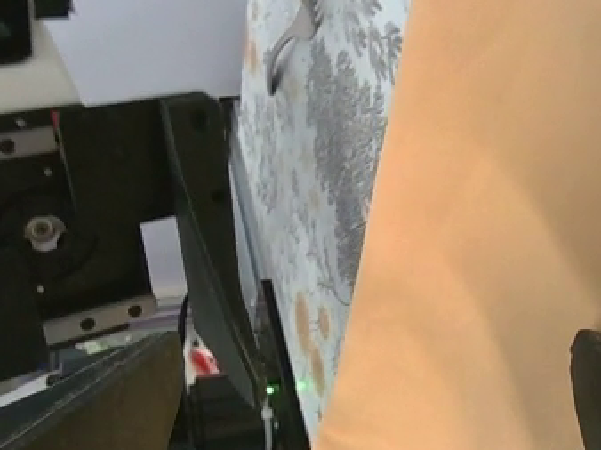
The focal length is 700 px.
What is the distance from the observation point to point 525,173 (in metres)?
0.161

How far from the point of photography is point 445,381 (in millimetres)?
212

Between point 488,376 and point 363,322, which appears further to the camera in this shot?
point 363,322

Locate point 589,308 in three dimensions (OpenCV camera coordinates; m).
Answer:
(0.062, 0.018, 0.144)

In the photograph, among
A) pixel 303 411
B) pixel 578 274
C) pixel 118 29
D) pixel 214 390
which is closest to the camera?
pixel 578 274

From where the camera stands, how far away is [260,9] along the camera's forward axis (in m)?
0.506

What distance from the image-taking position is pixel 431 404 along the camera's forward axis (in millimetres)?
222

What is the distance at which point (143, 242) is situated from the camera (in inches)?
12.12

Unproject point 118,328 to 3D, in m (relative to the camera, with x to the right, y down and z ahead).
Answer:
(-0.077, 0.044, 0.307)

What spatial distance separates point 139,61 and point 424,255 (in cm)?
47.9

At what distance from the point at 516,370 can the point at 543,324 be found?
0.064ft

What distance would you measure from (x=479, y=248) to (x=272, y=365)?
0.356m

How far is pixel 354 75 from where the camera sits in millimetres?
303

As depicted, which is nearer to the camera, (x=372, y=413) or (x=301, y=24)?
(x=372, y=413)

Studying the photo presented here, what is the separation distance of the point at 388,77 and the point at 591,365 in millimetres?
161

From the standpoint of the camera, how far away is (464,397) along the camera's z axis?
20.2 cm

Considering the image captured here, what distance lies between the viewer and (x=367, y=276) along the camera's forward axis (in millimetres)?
251

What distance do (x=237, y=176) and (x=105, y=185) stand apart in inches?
15.45

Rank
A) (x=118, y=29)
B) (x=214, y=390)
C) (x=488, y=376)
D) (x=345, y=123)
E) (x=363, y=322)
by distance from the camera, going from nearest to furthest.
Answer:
(x=488, y=376), (x=363, y=322), (x=345, y=123), (x=214, y=390), (x=118, y=29)

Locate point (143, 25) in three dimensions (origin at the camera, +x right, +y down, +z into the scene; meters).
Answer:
(-0.129, -0.166, 0.609)

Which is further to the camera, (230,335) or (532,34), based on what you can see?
(230,335)

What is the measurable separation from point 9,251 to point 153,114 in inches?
2.96

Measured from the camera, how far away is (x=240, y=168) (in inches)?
25.85
